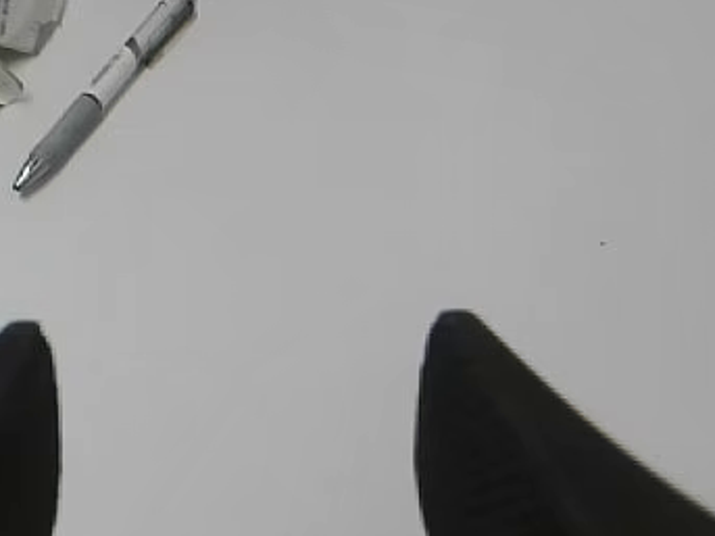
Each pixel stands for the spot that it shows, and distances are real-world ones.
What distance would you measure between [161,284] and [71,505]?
0.090m

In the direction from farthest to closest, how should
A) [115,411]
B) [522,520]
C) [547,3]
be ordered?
[547,3]
[115,411]
[522,520]

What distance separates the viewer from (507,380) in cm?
10.4

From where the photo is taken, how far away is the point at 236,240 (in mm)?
407

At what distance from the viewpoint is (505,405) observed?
98 millimetres

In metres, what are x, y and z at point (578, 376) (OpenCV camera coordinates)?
(0.081, 0.039, 0.394)

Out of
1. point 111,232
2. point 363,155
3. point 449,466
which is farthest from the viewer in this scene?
point 363,155

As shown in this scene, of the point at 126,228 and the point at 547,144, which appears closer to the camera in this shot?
the point at 126,228

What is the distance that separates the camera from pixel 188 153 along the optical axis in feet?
1.405

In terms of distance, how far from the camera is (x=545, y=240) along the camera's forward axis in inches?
16.78

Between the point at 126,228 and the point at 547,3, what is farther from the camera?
the point at 547,3

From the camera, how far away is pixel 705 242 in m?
0.436

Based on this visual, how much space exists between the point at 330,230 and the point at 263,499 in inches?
4.50

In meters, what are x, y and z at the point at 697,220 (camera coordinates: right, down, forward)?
(0.140, -0.021, 0.442)

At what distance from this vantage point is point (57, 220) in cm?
40.2

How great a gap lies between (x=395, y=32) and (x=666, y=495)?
41.7 cm

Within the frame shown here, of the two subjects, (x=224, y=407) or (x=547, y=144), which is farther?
(x=547, y=144)

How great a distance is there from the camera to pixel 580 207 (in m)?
0.438

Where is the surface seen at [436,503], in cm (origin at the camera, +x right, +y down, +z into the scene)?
(0.8, 2.6, 11.7)

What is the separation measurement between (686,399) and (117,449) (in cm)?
20.7

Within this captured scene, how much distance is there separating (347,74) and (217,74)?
59 mm

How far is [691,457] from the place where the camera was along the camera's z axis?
0.383 meters

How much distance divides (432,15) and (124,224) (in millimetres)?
188
